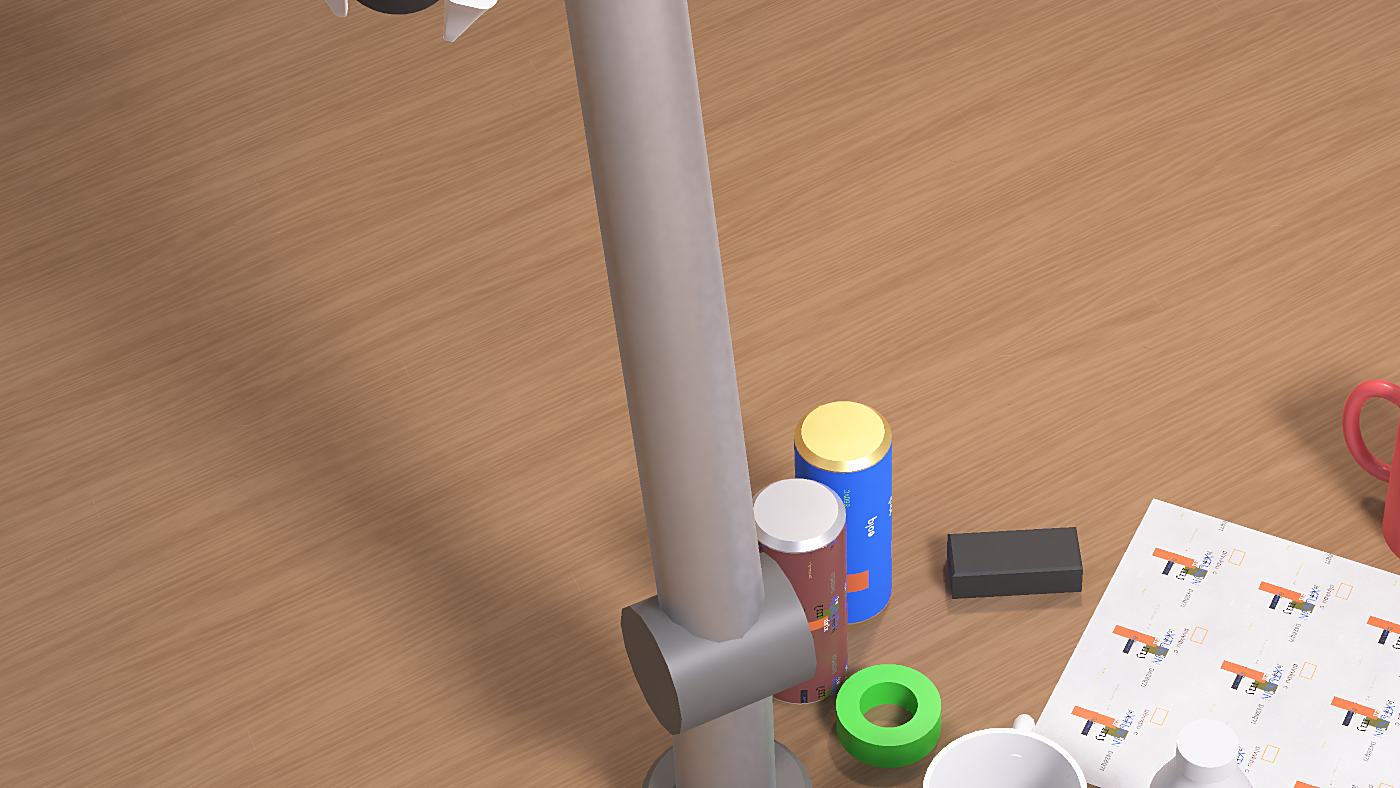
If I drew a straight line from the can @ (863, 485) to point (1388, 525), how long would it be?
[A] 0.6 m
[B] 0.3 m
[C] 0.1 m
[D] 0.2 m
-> [B] 0.3 m
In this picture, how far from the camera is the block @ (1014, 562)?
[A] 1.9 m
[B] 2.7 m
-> [A] 1.9 m
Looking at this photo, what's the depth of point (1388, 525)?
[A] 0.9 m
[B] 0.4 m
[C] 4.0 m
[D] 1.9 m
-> [D] 1.9 m
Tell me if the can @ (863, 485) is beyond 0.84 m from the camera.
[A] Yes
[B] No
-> [A] Yes
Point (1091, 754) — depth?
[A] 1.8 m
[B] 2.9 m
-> [A] 1.8 m
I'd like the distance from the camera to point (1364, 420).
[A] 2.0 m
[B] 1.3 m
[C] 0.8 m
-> [A] 2.0 m
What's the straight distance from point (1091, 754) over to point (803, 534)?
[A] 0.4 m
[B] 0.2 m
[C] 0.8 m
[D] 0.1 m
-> [B] 0.2 m
